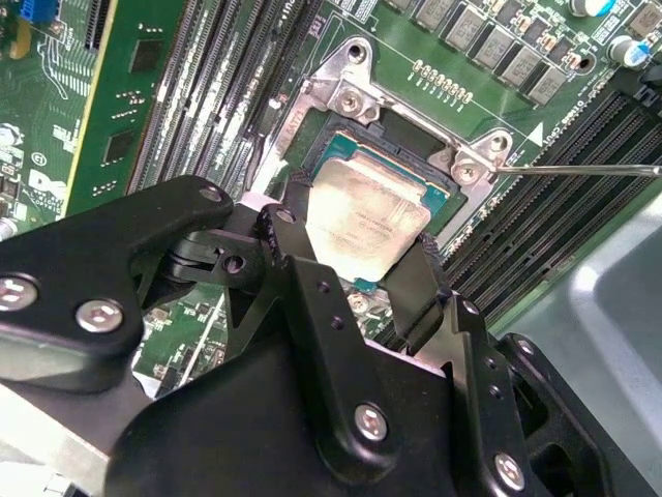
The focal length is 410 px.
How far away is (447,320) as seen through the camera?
0.374 ft

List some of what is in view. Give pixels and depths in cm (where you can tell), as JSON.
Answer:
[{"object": "cpu", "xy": [367, 212], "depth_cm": 14.1}, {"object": "thin wire locking lever", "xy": [584, 169]}]

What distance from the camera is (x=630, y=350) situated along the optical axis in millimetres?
136

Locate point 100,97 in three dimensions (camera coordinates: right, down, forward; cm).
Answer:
(-5.8, -3.8, 10.4)

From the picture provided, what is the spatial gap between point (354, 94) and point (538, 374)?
3.69 inches

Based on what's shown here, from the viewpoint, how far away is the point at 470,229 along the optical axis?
0.157m

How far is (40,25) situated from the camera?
123mm

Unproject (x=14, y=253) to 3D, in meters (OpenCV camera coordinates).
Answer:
(-0.048, 0.001, 0.062)

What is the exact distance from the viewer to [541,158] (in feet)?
0.462

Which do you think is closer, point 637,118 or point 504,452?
point 504,452

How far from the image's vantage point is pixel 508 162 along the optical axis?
142 mm

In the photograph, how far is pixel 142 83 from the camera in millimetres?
117

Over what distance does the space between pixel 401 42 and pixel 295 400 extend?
10.5cm

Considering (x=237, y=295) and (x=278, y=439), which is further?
(x=237, y=295)

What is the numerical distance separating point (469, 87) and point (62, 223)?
0.382 feet

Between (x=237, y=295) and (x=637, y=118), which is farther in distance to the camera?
(x=637, y=118)

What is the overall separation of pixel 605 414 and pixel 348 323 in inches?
4.29

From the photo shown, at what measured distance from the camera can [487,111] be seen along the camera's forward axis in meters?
0.132
